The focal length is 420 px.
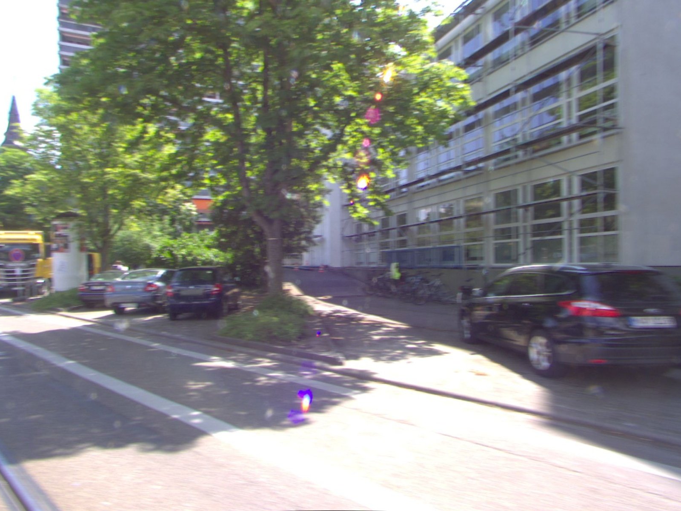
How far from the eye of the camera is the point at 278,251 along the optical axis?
474 inches

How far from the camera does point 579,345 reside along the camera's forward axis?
16.6 ft

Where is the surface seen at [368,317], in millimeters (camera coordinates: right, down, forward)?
(823, 1738, 12163)

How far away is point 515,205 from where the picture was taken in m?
14.6

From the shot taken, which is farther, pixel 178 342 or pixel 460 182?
pixel 460 182

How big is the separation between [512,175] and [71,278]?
21.7 metres

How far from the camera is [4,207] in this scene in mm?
29294

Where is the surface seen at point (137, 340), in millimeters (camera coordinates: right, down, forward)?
(-4325, 1746, 8769)

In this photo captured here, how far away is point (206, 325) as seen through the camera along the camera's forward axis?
10811 millimetres

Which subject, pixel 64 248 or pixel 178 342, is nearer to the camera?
pixel 178 342

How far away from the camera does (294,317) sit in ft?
32.0

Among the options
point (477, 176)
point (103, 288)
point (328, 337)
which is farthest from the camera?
point (477, 176)

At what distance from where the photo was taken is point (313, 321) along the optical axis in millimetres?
11047

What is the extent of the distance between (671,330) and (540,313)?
140 centimetres

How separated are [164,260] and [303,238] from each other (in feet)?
32.1

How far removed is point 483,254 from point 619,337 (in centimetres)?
1297

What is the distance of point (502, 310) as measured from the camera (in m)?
6.89

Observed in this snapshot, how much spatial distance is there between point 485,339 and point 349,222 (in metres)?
21.5

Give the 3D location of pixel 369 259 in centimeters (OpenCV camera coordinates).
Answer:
(179, 24, 2608)

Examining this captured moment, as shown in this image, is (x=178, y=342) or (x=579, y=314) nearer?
(x=579, y=314)

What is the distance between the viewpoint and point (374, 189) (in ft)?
42.8

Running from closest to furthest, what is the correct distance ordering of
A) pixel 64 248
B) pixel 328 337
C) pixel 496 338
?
pixel 496 338 < pixel 328 337 < pixel 64 248

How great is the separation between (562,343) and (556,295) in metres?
0.60
